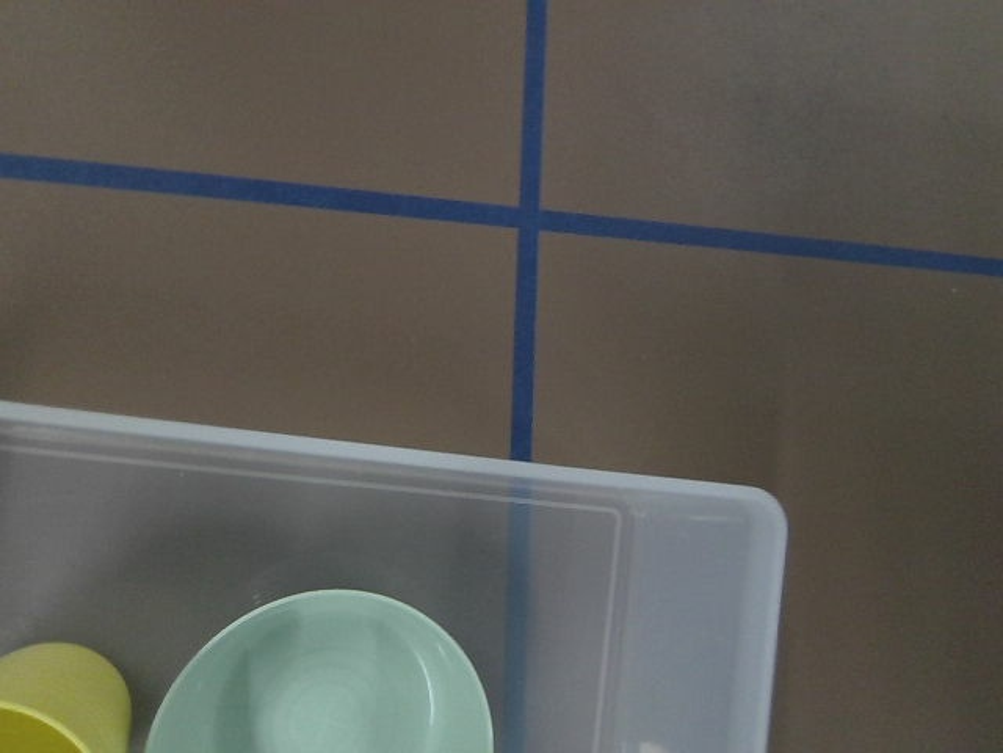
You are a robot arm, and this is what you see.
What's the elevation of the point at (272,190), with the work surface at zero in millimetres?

0mm

